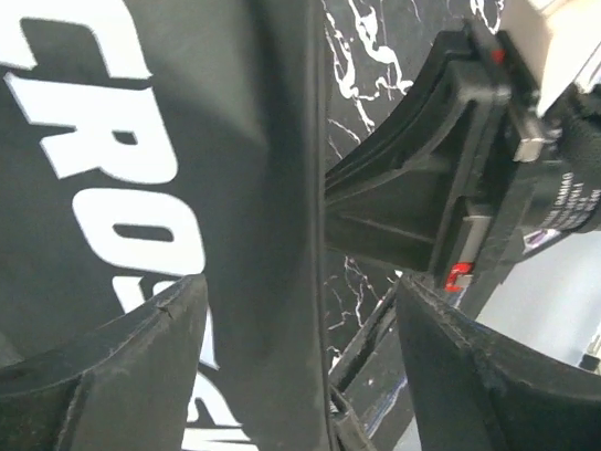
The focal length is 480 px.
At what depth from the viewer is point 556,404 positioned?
2.18 inches

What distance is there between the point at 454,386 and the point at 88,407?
0.065m

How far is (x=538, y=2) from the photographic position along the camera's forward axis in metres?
0.149

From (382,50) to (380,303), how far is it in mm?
218

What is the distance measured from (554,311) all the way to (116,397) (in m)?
0.742

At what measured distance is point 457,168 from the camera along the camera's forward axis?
0.598 ft

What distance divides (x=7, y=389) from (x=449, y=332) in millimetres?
78

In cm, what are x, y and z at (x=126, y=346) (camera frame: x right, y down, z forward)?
(-3.2, 2.2, 8.8)

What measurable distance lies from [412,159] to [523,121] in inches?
1.67

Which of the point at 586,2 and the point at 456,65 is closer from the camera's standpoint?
the point at 586,2

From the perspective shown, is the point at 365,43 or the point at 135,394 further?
the point at 365,43

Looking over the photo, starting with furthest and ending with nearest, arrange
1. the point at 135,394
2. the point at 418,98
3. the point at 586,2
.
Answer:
the point at 418,98 → the point at 586,2 → the point at 135,394

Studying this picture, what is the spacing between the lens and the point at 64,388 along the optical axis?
0.065 m

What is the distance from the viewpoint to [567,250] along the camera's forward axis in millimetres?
683

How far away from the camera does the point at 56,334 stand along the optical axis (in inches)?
9.11

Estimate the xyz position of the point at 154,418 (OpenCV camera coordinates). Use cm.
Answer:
(-3.1, 4.1, 10.1)

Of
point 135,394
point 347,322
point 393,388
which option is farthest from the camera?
point 393,388

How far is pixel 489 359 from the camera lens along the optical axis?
0.269 feet

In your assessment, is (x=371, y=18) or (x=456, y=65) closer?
(x=456, y=65)

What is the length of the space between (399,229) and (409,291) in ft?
0.290

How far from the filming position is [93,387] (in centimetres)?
7.2

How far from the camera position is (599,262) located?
77.8 cm

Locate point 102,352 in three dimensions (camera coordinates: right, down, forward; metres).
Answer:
(-0.036, 0.023, 0.086)
